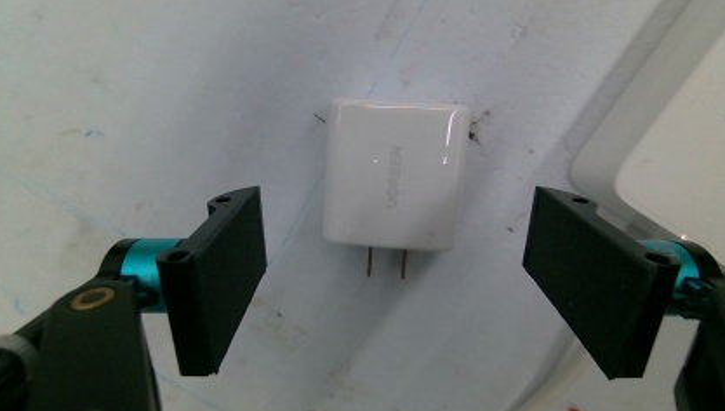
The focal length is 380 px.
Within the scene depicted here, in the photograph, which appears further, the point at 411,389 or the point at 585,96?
the point at 411,389

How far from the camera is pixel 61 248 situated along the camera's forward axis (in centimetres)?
16.5

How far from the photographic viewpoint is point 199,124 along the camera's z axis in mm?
151

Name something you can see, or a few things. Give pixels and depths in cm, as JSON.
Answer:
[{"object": "white charger plug", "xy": [393, 175], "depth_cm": 12.3}]

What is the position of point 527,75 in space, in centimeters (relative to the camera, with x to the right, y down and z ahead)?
(6.1, -4.8, 14.0)

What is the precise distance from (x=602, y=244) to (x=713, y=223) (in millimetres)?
71

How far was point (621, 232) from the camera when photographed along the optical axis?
79 mm

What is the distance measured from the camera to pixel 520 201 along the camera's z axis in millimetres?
148

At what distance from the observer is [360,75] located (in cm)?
14.3

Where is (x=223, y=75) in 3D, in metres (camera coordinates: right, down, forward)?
(-0.054, -0.050, 0.146)

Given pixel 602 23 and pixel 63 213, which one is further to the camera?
pixel 63 213

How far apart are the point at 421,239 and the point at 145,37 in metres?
0.130

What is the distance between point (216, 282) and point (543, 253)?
0.271 ft

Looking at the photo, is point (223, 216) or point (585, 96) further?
point (585, 96)

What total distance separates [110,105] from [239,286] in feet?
0.368

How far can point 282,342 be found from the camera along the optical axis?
0.167 meters

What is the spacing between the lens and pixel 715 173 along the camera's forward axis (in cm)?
11.4

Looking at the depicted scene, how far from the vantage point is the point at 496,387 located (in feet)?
0.540
